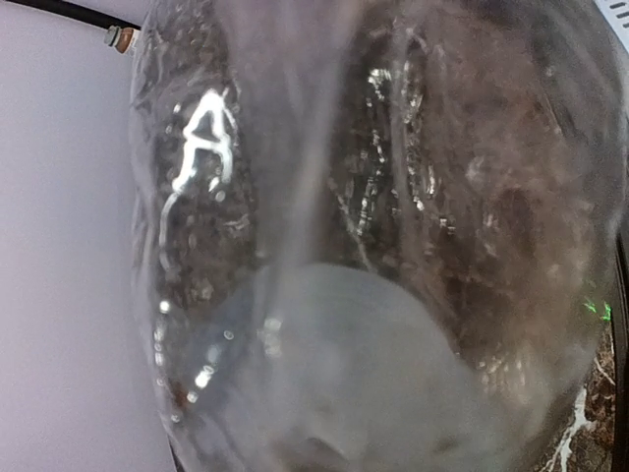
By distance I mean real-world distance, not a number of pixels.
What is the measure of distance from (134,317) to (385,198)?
1.869ft

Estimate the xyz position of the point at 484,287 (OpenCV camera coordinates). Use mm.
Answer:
(139, 39, 237)

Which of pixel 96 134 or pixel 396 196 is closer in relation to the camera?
pixel 396 196

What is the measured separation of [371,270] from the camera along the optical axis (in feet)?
1.000

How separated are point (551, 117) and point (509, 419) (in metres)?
0.241

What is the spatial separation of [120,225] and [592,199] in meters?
0.765

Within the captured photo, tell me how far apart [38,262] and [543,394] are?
2.463 feet

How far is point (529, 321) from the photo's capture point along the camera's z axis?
0.692ft

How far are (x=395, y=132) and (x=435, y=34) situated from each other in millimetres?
108

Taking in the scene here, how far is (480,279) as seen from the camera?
9.44 inches

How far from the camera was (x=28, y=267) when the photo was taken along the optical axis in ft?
1.559

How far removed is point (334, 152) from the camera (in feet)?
1.117

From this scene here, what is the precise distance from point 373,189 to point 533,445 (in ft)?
0.886

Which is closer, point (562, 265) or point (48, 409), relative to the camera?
point (562, 265)

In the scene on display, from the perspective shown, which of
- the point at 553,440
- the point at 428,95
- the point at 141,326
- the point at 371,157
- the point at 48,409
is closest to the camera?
the point at 553,440

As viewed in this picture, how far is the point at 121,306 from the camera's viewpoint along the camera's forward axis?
60.6 cm

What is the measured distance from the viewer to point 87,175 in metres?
0.611

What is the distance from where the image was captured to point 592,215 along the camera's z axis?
0.602 ft

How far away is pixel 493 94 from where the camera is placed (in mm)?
233

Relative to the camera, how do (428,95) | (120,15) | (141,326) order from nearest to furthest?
1. (428,95)
2. (141,326)
3. (120,15)

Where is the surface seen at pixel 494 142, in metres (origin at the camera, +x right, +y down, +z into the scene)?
(0.151, -0.076, 0.235)

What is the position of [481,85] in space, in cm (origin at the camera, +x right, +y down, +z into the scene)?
(14.9, -12.9, 24.0)

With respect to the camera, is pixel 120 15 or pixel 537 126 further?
pixel 120 15
